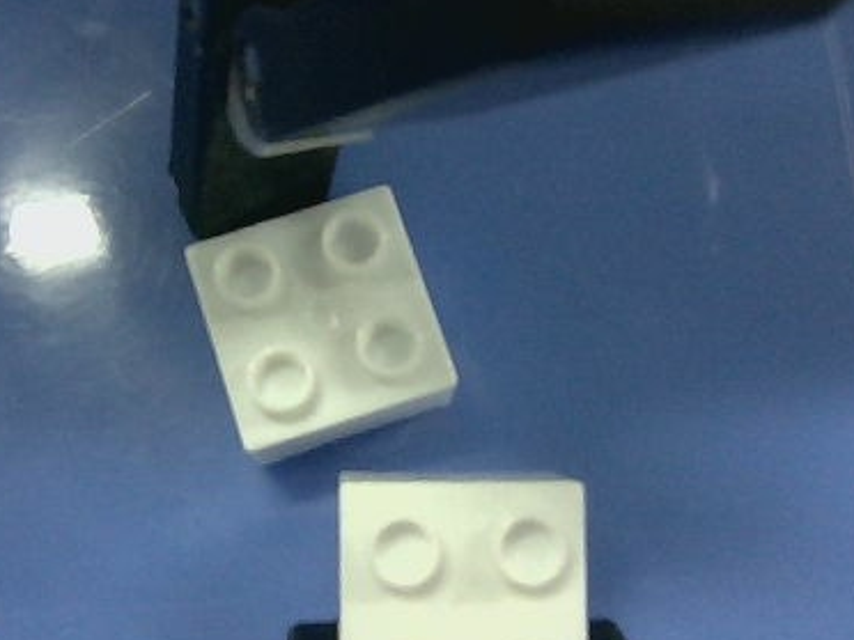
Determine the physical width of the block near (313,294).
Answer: 0.03 m
